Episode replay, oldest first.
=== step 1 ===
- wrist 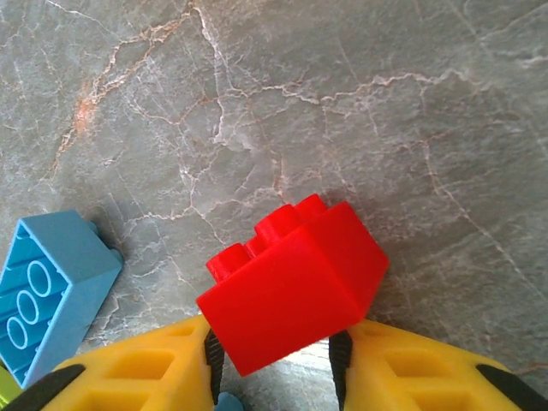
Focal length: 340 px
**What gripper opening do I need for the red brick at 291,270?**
about 2.6 cm

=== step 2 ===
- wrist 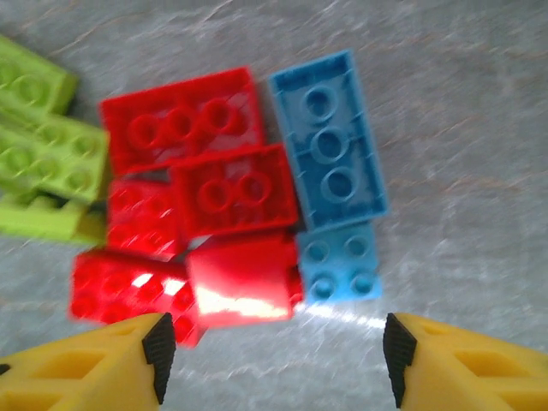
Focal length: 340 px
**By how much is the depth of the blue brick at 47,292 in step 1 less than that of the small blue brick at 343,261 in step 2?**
2.6 cm

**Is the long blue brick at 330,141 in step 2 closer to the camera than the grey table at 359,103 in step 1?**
nope

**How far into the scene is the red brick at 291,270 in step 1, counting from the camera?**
about 6.4 cm

